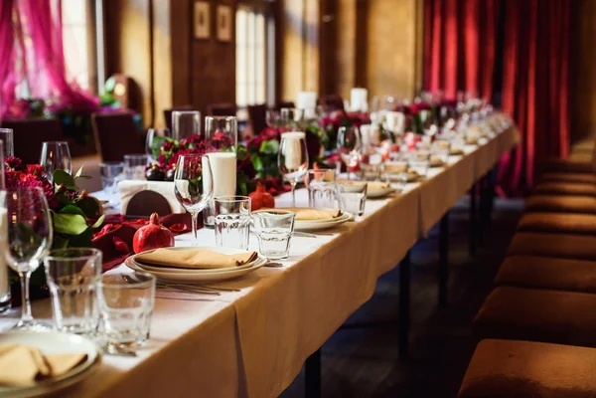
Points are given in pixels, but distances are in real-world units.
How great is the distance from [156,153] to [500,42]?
705cm

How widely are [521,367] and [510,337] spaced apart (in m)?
0.42

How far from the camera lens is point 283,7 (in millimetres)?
8695

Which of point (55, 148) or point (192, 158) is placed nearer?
point (192, 158)

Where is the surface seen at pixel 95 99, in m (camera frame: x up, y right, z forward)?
(0.69, -1.42, 5.95)

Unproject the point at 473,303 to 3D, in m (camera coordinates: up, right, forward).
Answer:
(-0.57, 0.96, 4.63)

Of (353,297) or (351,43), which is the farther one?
(351,43)

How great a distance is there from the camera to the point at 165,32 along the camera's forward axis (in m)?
6.41

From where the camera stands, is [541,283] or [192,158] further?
[541,283]

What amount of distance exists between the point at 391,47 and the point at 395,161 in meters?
5.58

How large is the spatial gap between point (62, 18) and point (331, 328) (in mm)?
4322

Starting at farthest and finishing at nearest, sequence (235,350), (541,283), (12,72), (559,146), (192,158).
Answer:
(559,146) → (12,72) → (541,283) → (192,158) → (235,350)

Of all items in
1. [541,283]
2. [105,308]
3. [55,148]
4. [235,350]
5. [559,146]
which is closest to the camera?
[105,308]

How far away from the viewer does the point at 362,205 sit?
8.02 feet

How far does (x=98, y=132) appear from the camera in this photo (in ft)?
14.3

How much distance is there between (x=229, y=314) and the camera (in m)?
1.48

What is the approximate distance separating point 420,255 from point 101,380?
16.1 ft

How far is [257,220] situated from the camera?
1858 mm

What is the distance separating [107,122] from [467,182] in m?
1.96

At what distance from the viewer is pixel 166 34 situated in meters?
6.41

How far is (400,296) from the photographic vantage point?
3.66 metres

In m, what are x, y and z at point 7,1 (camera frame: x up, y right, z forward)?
(1.20, -1.77, 5.16)

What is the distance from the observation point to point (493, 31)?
902 cm
